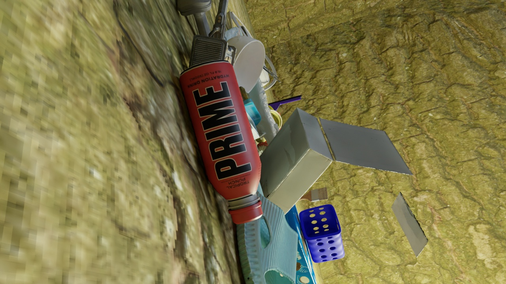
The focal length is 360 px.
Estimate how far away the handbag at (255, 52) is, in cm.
104.7
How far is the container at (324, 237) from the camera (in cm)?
86.1
